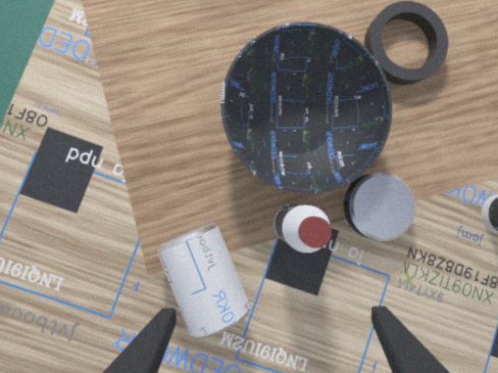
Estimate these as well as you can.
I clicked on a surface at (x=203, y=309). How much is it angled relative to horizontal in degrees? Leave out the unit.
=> 14
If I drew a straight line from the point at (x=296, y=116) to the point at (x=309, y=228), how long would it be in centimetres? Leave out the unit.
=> 19
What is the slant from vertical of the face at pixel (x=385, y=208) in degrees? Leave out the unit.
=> 90
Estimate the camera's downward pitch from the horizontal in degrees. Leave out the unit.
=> 86
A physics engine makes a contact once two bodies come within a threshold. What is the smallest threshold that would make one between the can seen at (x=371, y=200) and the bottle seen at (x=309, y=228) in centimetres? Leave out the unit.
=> 4
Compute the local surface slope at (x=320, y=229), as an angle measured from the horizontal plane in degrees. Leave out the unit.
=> 0
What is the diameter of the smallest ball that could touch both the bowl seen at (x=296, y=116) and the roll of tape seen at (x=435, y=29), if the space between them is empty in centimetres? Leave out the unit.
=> 3
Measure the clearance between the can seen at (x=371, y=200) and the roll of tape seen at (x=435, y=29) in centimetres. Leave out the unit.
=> 12
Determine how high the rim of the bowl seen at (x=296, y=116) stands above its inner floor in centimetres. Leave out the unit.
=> 7
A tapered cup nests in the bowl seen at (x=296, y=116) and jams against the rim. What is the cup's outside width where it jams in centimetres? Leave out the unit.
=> 19
